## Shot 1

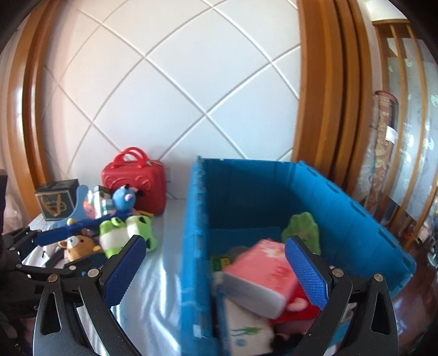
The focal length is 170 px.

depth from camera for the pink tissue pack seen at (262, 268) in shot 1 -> 204 millimetres
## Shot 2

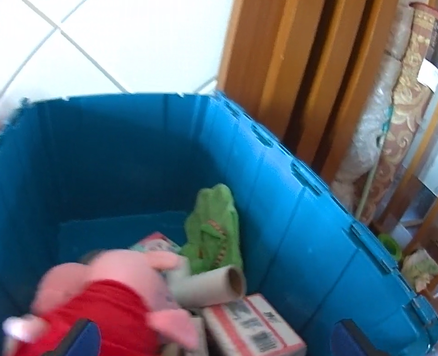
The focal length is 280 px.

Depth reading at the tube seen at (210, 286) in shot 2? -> 313 millimetres
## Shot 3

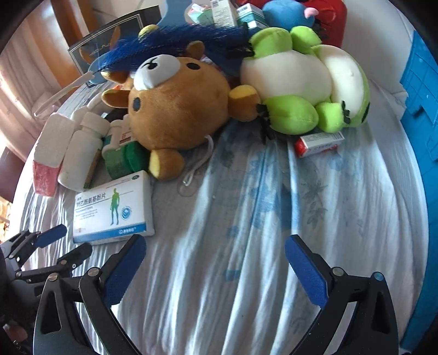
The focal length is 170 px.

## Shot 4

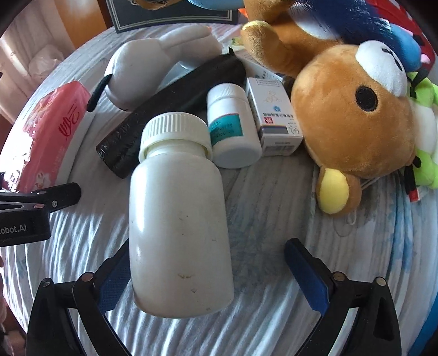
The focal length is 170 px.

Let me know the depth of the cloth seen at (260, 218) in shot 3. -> 153 millimetres
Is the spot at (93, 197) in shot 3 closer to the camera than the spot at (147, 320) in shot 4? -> no
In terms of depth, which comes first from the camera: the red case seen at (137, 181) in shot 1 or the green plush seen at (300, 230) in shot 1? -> the green plush
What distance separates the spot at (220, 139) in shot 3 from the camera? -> 198 millimetres
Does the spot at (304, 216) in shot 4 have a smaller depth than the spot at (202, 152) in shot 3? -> yes
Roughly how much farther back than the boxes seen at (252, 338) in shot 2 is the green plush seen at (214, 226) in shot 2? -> 224 millimetres
